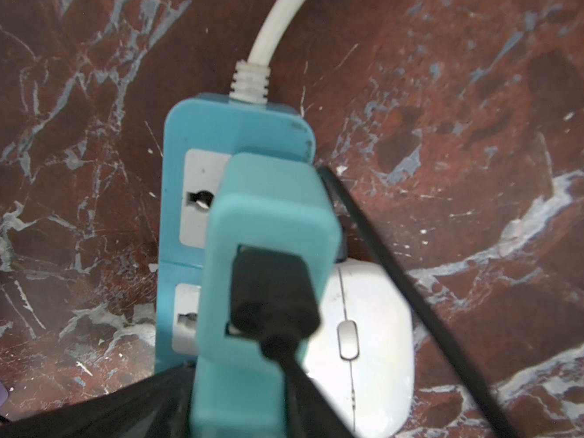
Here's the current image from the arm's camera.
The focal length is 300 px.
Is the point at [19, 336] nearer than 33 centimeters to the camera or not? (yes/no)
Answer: Yes.
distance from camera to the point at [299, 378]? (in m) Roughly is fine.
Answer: Around 0.06 meters.
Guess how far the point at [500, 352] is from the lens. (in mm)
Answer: Around 180 millimeters.
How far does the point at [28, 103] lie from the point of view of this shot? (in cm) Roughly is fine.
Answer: Around 11 centimeters.
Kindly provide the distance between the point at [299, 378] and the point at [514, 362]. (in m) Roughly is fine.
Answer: Around 0.17 meters.
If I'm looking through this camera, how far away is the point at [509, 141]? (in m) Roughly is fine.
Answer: Around 0.14 meters.
